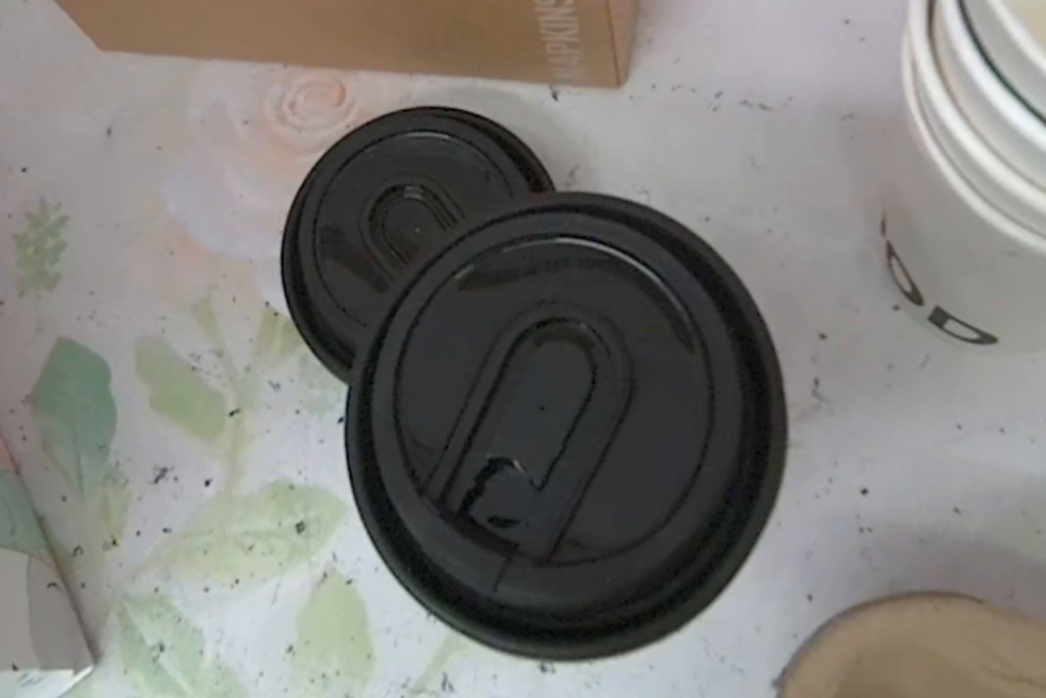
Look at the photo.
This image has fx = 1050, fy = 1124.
the lid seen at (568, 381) is the destination; in depth from the camera, the box seen at (464, 29) goes closer
The vertical direction in the picture that takes the lid to the box seen at (464, 29) is up.
